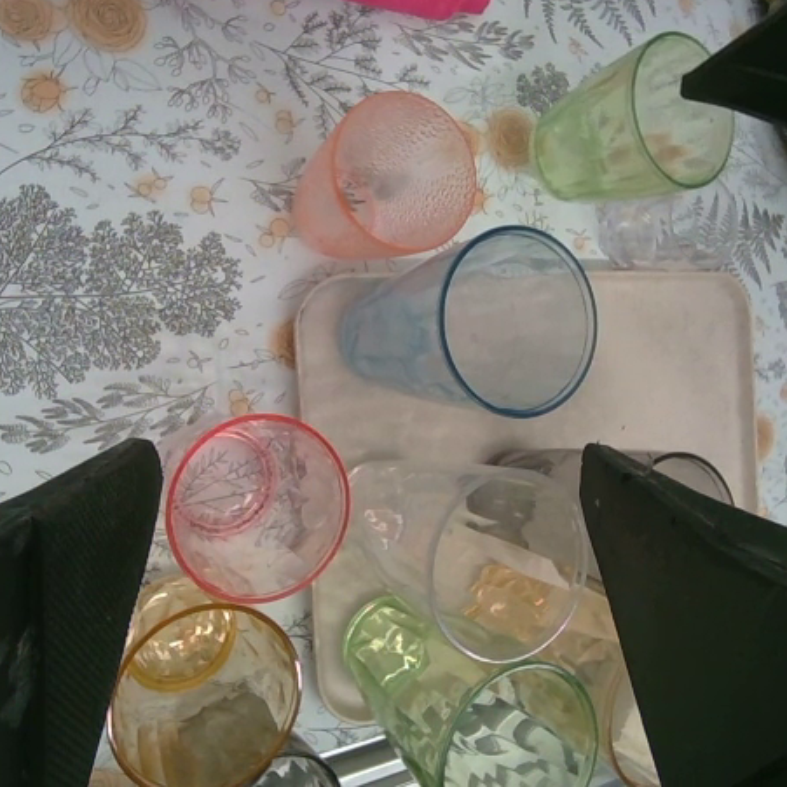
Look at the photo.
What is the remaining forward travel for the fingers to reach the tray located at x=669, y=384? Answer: ~9.7 inches
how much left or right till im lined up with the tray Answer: right by 9.1 inches
